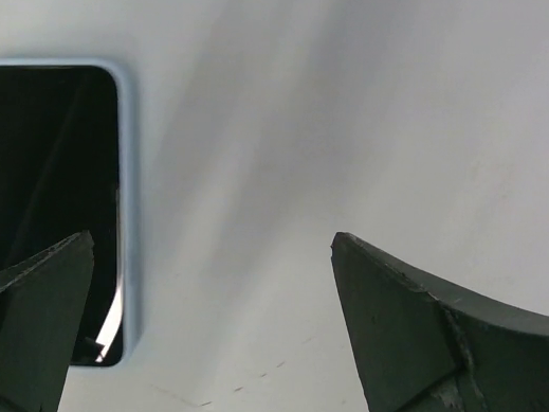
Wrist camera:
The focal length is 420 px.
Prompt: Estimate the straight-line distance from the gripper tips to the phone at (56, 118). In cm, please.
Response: 9.8 cm.

